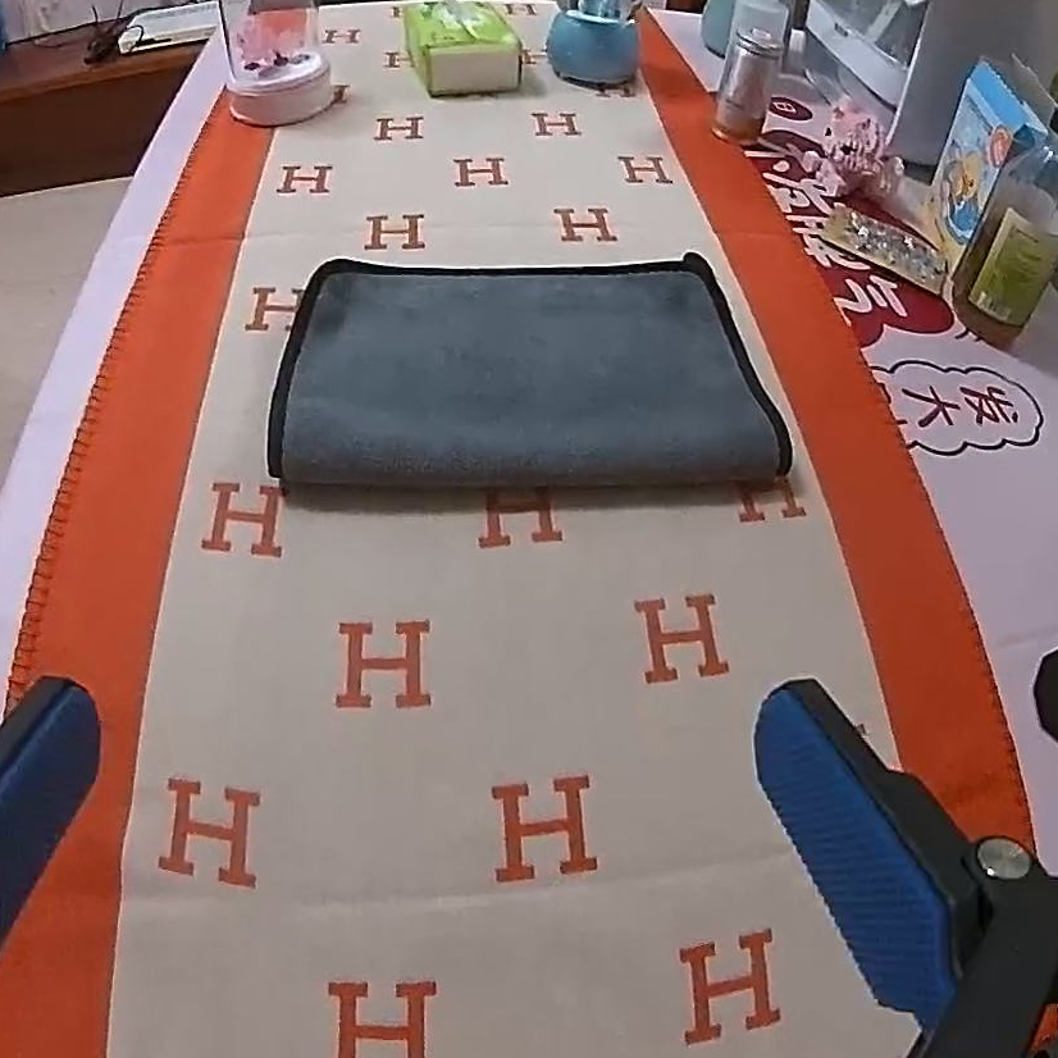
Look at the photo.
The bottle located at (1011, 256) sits 455 mm from the camera.
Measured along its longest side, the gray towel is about 294 mm.
